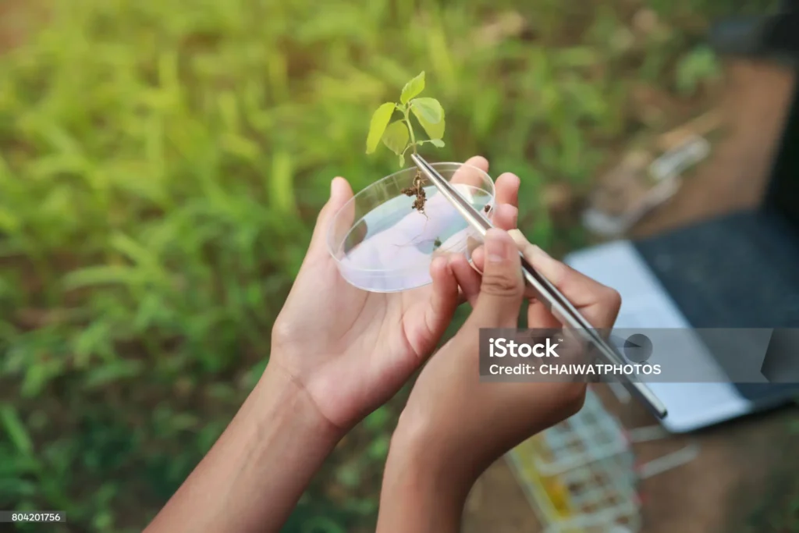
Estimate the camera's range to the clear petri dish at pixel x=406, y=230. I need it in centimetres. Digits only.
50
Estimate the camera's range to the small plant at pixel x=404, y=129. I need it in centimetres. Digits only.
44
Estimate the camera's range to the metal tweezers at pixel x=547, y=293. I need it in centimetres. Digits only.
38
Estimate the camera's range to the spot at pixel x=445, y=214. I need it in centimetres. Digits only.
48
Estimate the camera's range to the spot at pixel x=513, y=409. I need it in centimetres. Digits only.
40
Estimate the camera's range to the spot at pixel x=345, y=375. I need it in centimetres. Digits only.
47
